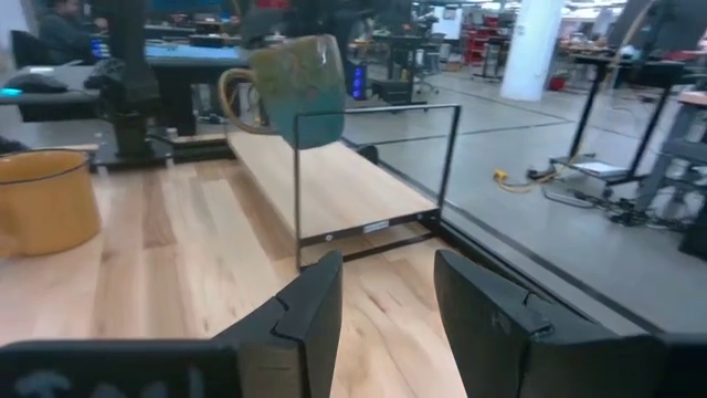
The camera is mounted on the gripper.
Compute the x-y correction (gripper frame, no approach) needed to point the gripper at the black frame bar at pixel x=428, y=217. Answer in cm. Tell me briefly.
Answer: It's 8.7 centimetres to the right and 13.5 centimetres down.
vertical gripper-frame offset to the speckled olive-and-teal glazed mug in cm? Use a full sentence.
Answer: Measured in the wrist cam image, the speckled olive-and-teal glazed mug's vertical distance from the end effector's aim line is 4.9 centimetres up.
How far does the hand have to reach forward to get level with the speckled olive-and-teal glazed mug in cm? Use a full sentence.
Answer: The speckled olive-and-teal glazed mug lies ahead of the gripper tips, along the gripper axis, by 29.2 centimetres.
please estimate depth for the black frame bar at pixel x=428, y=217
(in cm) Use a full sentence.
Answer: Seen from the camera, the black frame bar at pixel x=428, y=217 lies at a depth of 48.3 centimetres.
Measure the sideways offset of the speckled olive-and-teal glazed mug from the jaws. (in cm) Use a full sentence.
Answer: The side offset from the fingertips to the speckled olive-and-teal glazed mug works out to 7.2 centimetres to the left.
